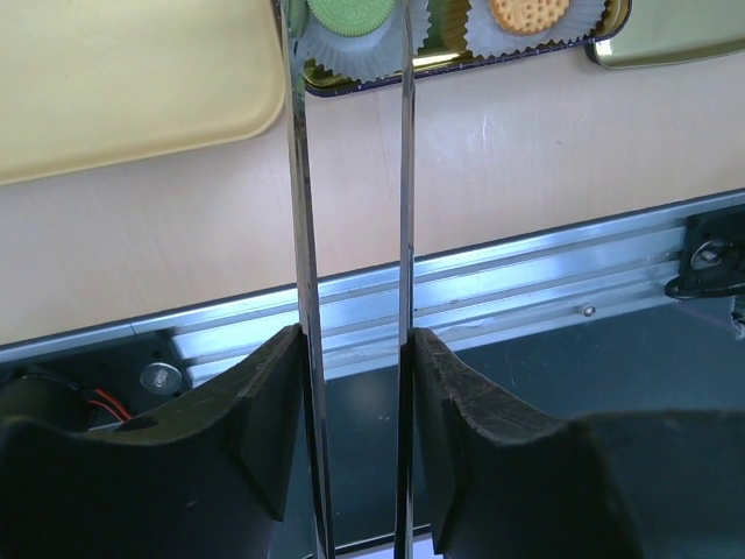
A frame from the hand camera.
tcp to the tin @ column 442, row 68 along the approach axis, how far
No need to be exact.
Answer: About 16 centimeters.
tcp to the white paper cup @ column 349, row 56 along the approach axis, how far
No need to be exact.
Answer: About 17 centimeters.
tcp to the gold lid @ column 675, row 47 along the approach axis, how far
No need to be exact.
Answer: About 21 centimeters.
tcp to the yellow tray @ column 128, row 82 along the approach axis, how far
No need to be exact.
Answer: About 17 centimeters.
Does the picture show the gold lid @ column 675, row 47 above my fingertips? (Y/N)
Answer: Y.
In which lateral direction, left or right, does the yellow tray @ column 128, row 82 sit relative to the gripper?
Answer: Left, judging by the image.
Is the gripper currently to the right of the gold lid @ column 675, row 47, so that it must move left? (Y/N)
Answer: N
